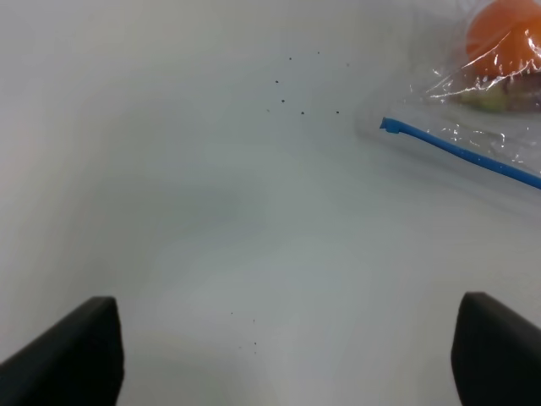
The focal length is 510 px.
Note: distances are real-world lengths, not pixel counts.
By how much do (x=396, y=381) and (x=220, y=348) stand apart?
0.403 ft

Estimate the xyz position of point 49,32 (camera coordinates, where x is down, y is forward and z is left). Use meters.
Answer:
(-0.183, 0.567, 0.240)

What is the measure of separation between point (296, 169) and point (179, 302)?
157 millimetres

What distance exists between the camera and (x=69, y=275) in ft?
1.311

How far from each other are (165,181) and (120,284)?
103mm

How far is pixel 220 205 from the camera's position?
0.437 meters

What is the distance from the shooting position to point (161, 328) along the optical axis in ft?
1.225

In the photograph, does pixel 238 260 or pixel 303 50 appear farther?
pixel 303 50

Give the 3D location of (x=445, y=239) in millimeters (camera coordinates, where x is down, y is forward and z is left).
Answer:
(32, 413, -141)

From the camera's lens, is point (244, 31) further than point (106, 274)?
Yes

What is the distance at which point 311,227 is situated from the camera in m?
0.422

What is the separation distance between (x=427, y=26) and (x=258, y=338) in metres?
0.390

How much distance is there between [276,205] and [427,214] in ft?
0.411

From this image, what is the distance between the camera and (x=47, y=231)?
424 millimetres

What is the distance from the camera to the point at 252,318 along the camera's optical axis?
14.80 inches

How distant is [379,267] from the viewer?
39.9 cm

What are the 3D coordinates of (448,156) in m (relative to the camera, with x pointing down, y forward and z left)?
(-0.040, 0.468, -0.162)

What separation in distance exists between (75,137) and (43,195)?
6.9 cm

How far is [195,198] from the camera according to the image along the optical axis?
44.2 cm

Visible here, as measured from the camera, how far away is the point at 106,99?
51.4 centimetres
